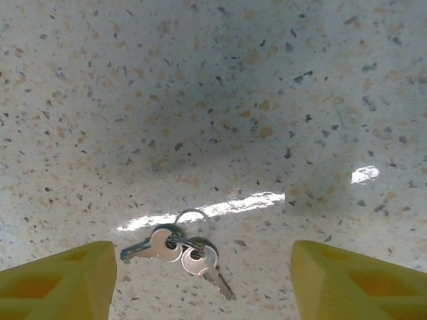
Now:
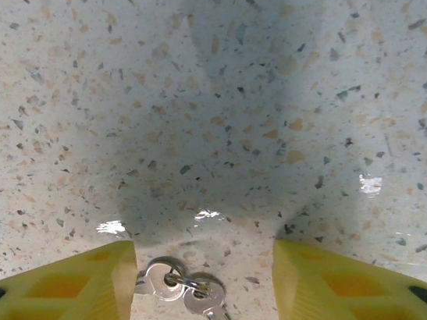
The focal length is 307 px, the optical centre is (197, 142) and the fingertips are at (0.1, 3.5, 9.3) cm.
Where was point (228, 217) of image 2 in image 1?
[215, 186]
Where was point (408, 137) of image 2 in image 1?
[356, 112]
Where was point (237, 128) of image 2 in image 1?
[218, 110]
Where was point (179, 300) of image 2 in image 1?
[179, 262]
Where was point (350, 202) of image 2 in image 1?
[314, 169]
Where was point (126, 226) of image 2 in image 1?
[133, 198]
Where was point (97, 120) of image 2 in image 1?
[108, 108]
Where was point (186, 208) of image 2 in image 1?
[181, 180]
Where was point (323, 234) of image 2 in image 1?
[295, 198]
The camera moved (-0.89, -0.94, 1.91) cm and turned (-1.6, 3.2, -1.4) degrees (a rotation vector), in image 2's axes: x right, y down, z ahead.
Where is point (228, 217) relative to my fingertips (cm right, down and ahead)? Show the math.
Same point in image 1: (215, 186)
Lens distortion: small
Without the rotation = (215, 186) rotated by (1.6, -3.2, 1.4) degrees = (197, 177)
Parallax in y = 177 - 217 = -40 px
Pixels from centre = 177 - 142 = 35 px
Depth = (focal length × move down - pixels from centre × move ahead) / parallax = (307 × (-0.94) - 35 × 1.91) / (-40) = (-288.58 - 66.85) / (-40) = -355.43 / (-40) = 8.9 cm
Right of the camera = (x - centre x) × depth / focal length = (228 - 197) × 8.9 / 307 = 0.9 cm
Down from the camera = (y - centre y) × depth / focal length = (217 - 142) × 8.9 / 307 = 2.2 cm
Offset = (right, down, depth) - fingertips = (0.9, 2.2, 8.9) - (0.1, 3.5, 9.3) = (0.8, -1.3, -0.4) cm
Between the fingers? maybe
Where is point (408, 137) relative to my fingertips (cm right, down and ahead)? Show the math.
Same point in image 1: (356, 112)
Lens distortion: small
Without the rotation = (356, 112) rotated by (1.6, -3.2, 1.4) degrees = (336, 108)
Parallax in x = 336 - 408 = -72 px
Pixels from centre = 336 - 197 = 139 px
Depth = (focal length × move right - pixels from centre × move ahead) / parallax = (307 × (-0.89) - 139 × 1.91) / (-72) = (-273.23 - 265.49) / (-72) = -538.72 / (-72) = 7.5 cm
Right of the camera = (x - centre x) × depth / focal length = (408 - 197) × 7.5 / 307 = 5.2 cm
Down from the camera = (y - centre y) × depth / focal length = (137 - 142) × 7.5 / 307 = -0.1 cm
Offset = (right, down, depth) - fingertips = (5.2, -0.1, 7.5) - (0.1, 3.5, 9.3) = (5.1, -3.6, -1.8) cm
Between the fingers? no
